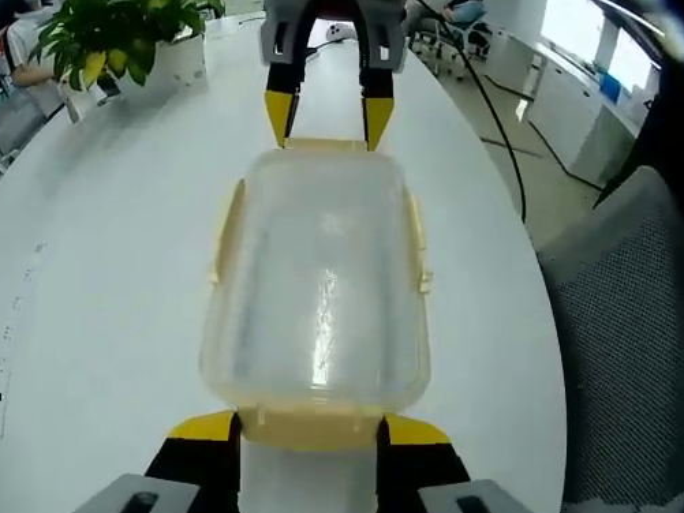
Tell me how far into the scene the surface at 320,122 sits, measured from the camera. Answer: approx. 0.358 m
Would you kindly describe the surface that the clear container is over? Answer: It is a smooth white table with a curved edge.
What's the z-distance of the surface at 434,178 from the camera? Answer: approx. 0.306 m
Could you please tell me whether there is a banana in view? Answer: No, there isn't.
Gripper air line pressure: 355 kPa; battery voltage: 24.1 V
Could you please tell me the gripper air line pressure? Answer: The gripper air line pressure is 355 kPa.
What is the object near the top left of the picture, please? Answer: It is a leafy green plant in a white pot.
